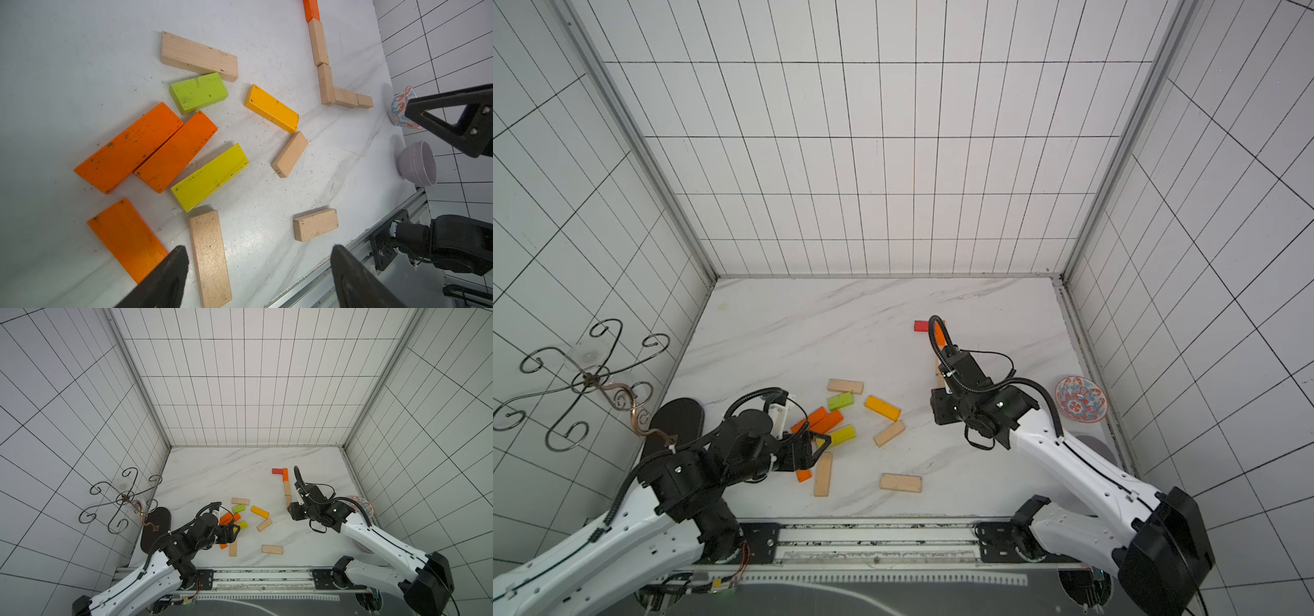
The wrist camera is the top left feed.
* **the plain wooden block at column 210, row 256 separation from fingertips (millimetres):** 107
